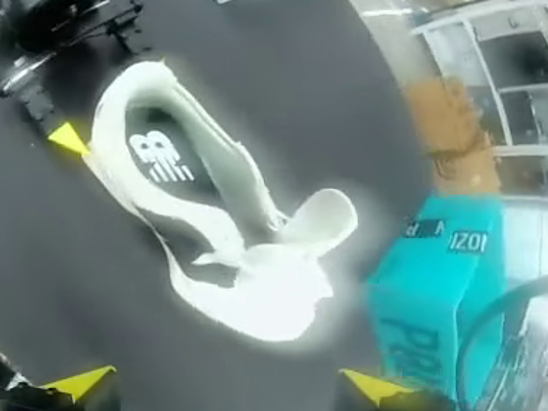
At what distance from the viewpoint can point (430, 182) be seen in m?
0.57

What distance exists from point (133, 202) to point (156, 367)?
17.5 cm

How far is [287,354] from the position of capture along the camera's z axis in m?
0.35

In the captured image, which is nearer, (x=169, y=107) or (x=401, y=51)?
(x=169, y=107)

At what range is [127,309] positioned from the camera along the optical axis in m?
0.25

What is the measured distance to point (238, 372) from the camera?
31.1 cm

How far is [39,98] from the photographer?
17.9 cm

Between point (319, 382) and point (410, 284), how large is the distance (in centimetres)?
19.1

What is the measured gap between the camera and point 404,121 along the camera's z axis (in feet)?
1.72

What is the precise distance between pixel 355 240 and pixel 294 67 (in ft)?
0.83

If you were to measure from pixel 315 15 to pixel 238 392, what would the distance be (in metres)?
0.55

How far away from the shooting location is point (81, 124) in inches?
9.18

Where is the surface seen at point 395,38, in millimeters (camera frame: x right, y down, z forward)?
(978, -1343, 1996)

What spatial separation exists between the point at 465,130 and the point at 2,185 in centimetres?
200.5

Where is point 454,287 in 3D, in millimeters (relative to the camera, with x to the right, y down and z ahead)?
(231, 89, 324)

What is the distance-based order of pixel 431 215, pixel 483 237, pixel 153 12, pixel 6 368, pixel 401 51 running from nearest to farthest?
pixel 153 12
pixel 483 237
pixel 431 215
pixel 6 368
pixel 401 51

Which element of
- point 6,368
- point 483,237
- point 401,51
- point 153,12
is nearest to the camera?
point 153,12

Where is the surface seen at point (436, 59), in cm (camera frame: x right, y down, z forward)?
(145.9, -135.2, 221.4)

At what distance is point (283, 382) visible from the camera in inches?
13.67

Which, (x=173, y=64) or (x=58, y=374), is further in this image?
(x=173, y=64)

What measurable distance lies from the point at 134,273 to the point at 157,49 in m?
0.23

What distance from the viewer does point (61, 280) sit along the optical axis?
0.21m

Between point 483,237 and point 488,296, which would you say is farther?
point 488,296
